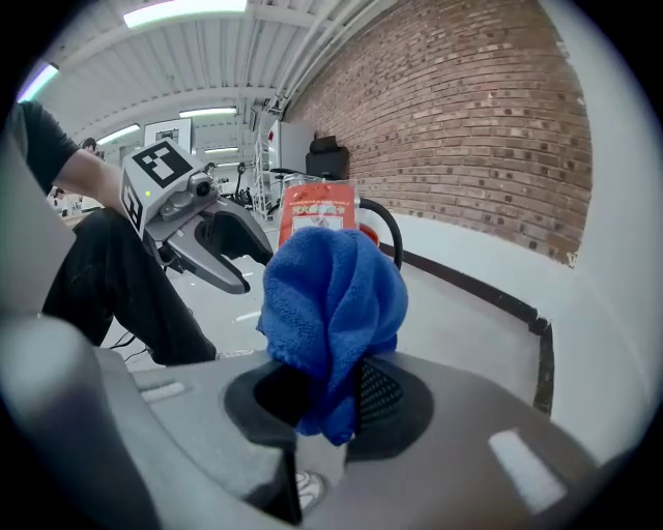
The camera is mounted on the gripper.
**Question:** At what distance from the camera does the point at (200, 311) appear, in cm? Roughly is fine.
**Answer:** 60 centimetres.

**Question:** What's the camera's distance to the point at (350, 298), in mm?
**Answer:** 79 millimetres.

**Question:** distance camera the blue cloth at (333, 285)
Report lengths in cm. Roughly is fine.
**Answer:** 8 centimetres.

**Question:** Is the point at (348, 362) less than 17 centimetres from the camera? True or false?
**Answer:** True.

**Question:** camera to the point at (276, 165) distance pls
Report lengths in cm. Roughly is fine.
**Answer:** 183 centimetres.

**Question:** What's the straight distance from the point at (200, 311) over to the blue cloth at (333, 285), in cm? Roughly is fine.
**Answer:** 85 centimetres.

